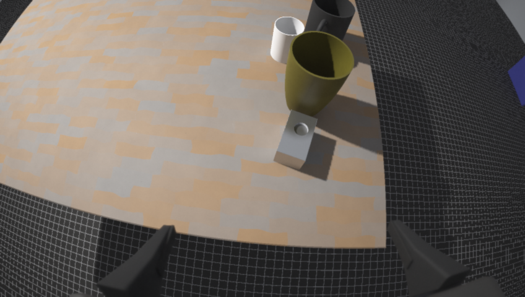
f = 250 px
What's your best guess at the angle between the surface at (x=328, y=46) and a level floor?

89°

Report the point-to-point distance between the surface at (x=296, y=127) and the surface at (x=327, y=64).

0.121 m

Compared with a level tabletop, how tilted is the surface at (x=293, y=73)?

88°

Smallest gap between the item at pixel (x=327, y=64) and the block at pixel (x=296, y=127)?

0.010 m

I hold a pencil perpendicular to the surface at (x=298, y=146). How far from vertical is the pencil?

0°

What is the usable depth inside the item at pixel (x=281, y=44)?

0.075 m

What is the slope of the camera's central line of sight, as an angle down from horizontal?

68°

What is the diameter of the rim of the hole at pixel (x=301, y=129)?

0.022 m

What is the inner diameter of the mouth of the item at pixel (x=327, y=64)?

0.089 m

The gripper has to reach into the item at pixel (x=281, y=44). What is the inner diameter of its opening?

0.053 m

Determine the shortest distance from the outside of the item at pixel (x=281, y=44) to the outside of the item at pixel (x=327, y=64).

0.051 m

